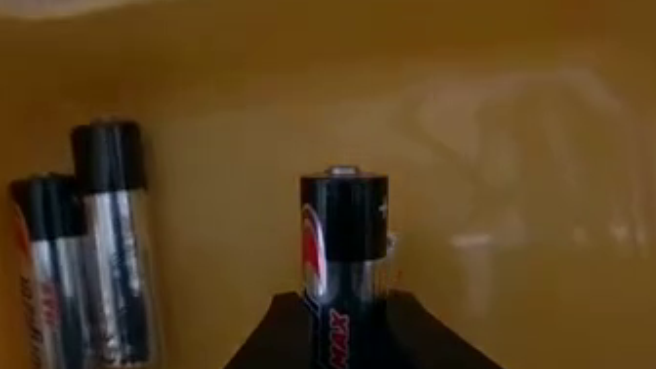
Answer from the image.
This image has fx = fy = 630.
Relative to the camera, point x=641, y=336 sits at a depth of 129 mm.
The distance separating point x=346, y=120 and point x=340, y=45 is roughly 15 mm.
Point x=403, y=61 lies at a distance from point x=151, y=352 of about 78 mm.
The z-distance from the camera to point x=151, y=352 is 126 mm.
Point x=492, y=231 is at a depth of 131 mm.
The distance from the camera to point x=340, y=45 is 126 mm.
